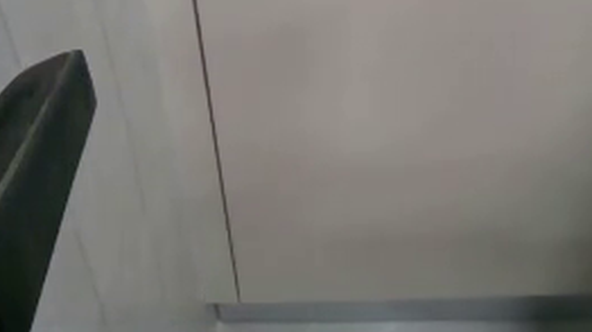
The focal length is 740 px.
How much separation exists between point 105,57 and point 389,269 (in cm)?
38.2

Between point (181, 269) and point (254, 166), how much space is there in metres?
0.102

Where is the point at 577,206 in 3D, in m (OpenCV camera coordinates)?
(0.243, 0.034, 0.634)

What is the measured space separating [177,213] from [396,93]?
0.627ft

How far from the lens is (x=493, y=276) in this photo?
27.39 inches

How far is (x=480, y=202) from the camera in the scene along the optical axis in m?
0.625

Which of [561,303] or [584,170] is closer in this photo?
[584,170]

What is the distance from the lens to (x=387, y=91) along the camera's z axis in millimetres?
540

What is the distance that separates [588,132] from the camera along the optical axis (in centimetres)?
57.5

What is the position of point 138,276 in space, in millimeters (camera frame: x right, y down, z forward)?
(-96, 67, 460)

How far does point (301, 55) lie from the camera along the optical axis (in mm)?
516

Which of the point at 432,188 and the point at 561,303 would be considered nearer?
the point at 432,188

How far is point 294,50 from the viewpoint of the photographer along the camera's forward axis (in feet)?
1.681

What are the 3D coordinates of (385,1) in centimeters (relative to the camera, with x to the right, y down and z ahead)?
(6.0, -11.1, 48.8)

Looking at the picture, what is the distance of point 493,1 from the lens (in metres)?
0.491

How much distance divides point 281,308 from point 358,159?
27.4cm

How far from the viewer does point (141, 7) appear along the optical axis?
0.457 metres

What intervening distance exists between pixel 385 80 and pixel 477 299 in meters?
0.347

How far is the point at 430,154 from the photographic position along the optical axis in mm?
586

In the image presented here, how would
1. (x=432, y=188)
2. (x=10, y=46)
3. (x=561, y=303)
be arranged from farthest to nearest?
(x=561, y=303) → (x=432, y=188) → (x=10, y=46)

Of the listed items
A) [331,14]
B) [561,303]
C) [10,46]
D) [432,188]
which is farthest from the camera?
[561,303]

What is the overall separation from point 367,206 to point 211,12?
0.225 m
